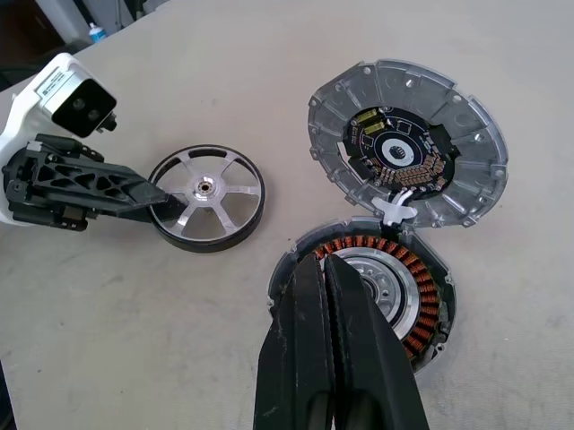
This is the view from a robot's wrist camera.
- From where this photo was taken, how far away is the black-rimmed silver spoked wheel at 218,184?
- 25.4 cm
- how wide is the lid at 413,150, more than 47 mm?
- yes
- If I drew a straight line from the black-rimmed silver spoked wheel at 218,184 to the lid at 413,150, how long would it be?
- 14.5 cm
